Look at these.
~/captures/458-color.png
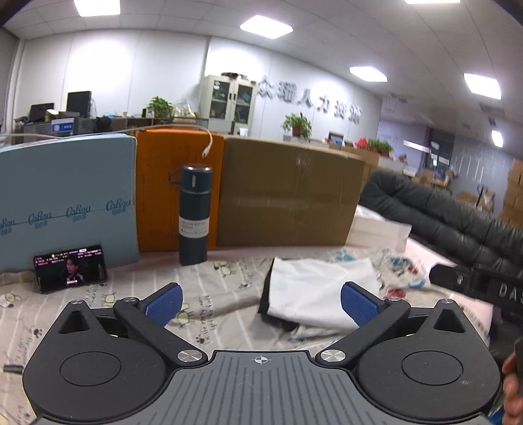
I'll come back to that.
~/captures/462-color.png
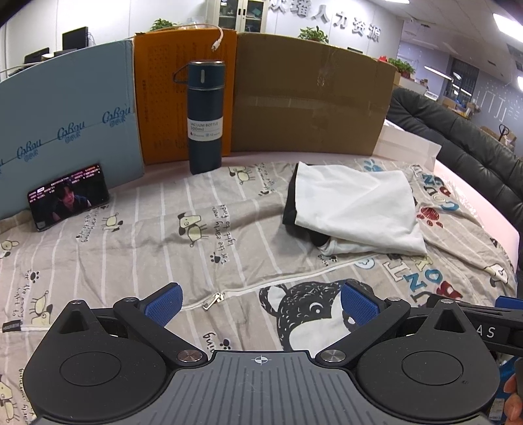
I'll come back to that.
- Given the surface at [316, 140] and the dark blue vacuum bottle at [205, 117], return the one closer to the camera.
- the dark blue vacuum bottle at [205, 117]
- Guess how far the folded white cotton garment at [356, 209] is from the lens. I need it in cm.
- 36.1 cm
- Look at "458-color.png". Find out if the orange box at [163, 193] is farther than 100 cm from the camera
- no
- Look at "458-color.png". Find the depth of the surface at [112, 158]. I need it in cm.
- 38.3 cm
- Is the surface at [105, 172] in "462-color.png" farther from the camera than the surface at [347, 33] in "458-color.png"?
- no
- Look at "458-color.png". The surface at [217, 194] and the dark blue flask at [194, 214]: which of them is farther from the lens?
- the surface at [217, 194]
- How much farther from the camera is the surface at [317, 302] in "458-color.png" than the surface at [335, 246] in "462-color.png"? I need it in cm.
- 8.5 cm
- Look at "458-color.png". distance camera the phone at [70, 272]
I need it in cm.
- 36.1 cm
